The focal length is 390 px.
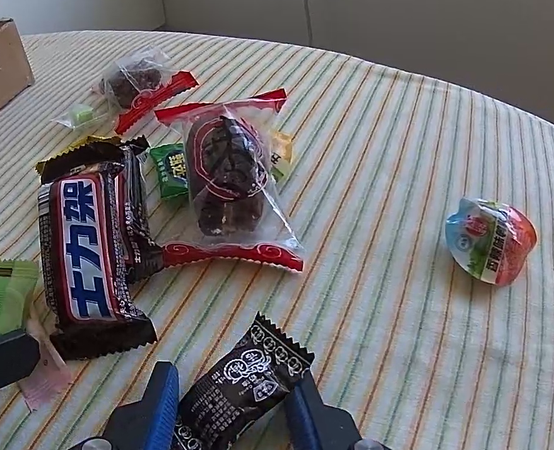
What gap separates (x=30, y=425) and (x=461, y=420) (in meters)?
0.15

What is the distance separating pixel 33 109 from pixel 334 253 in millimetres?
240

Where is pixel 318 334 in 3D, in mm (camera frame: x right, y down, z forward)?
(15, 38, 133)

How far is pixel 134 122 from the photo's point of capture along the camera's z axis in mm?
206

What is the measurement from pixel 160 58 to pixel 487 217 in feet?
0.64

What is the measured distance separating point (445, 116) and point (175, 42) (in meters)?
0.22

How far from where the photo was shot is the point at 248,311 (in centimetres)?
13.8

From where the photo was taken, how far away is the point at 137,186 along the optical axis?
0.15 m

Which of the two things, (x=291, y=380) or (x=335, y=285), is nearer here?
(x=291, y=380)

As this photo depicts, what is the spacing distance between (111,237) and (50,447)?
0.254 ft

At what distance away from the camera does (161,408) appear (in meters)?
0.08

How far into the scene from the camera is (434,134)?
0.711ft

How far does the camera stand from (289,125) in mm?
215

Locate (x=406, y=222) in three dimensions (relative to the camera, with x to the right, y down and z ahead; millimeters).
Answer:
(59, -2, 170)

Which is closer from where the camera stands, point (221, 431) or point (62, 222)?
point (221, 431)

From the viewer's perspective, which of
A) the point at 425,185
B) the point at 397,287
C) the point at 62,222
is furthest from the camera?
the point at 425,185

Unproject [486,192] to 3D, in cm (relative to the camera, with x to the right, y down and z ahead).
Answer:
(11.2, -2.0, 18.6)

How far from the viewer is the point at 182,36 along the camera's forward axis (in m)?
0.31

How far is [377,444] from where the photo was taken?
7.4cm

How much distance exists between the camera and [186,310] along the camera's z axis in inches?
5.40

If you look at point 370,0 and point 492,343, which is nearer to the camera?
point 492,343

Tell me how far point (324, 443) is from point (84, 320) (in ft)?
0.28

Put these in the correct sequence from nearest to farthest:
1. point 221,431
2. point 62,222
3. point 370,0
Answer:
point 221,431 → point 62,222 → point 370,0
